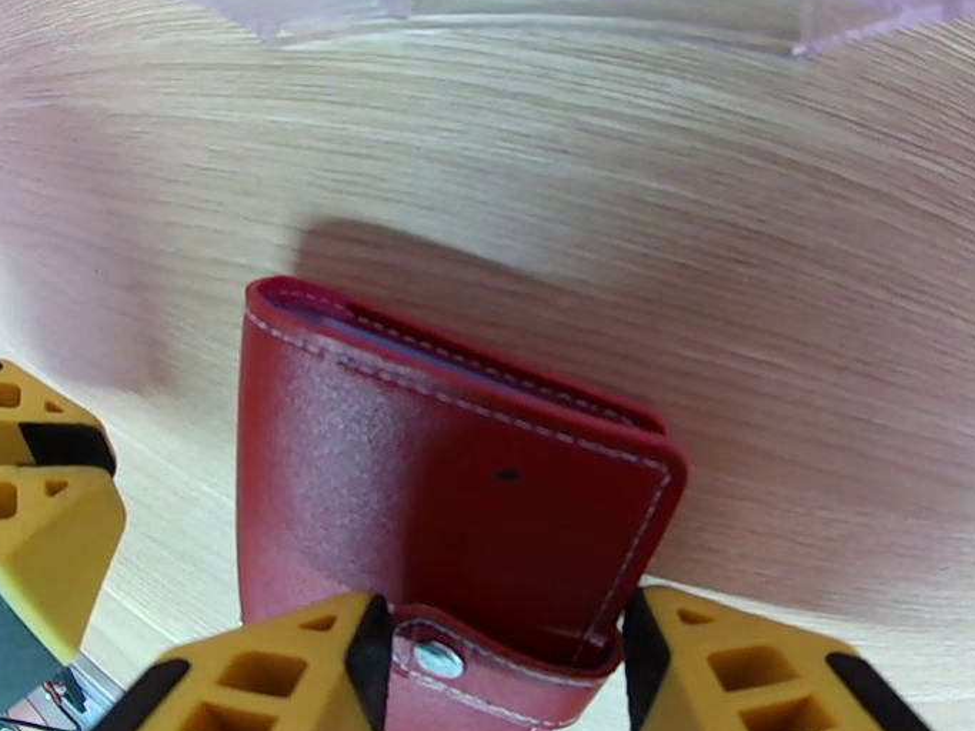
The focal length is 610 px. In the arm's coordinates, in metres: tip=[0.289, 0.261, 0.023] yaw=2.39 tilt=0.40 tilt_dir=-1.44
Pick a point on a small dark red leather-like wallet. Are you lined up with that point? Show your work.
Small dark red leather-like wallet: pixel (417, 469)
Spot straight below the gripper: (513, 617)
Offset right in the image ≈ -0.015 m
Offset up in the image ≈ 0.027 m
Image right, in the arm's axes = (cos(yaw), sin(yaw)) = (cos(2.39), sin(2.39)) = (-0.731, 0.683)
Image up, in the arm's axes = (-sin(yaw), cos(yaw)) = (-0.683, -0.731)
Move = offset right × image right + offset up × image up = -0.015 × (-0.731, 0.683) + 0.027 × (-0.683, -0.731) = (-0.007, -0.030) m
Goal = tip + move = (0.289, 0.261) + (-0.007, -0.030) = (0.282, 0.231) m
Length of the move = √((-0.007)² + (-0.030)²) = 0.031 m
Lined up (within 0.02 m)? 0.031 ≥ 0.02, so no
